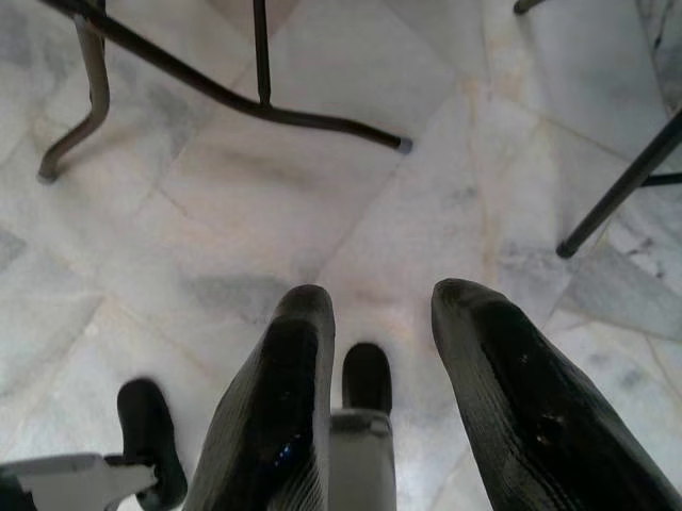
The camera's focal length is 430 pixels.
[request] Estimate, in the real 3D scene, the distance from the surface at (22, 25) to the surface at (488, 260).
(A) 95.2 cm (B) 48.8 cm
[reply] (A) 95.2 cm
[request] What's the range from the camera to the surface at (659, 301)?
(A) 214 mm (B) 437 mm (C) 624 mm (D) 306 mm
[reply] (C) 624 mm
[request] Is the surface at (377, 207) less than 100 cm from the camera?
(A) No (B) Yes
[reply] (B) Yes
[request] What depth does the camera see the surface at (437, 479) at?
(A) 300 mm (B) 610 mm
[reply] (B) 610 mm
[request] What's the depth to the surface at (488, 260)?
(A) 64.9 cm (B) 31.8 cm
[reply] (A) 64.9 cm
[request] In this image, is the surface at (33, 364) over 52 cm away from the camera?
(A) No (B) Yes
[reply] (B) Yes
